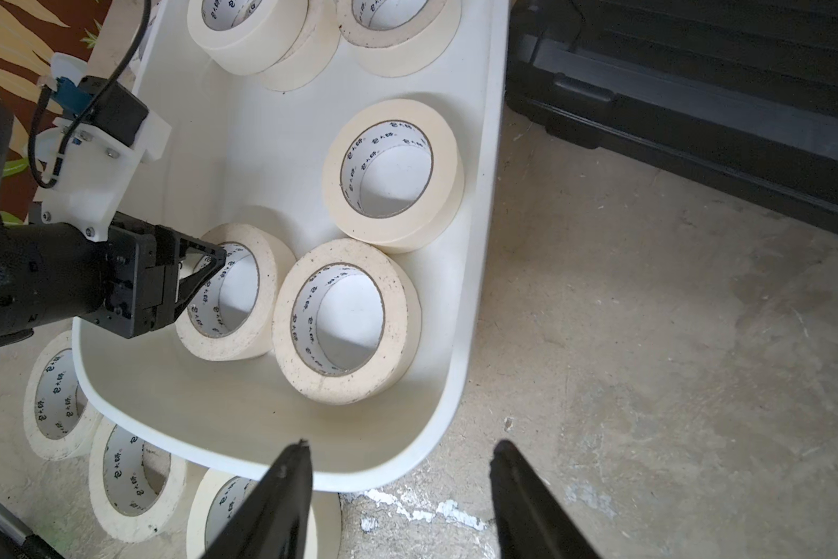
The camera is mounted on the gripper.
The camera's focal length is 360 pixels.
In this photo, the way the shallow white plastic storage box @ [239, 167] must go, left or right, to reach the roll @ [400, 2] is right.
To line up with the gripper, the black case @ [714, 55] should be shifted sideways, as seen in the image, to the left.
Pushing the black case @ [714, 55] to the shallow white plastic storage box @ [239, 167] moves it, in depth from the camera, farther
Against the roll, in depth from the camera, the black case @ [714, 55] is closer.
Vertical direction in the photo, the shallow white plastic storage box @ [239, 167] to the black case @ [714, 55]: up.
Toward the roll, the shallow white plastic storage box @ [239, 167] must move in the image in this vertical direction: up.
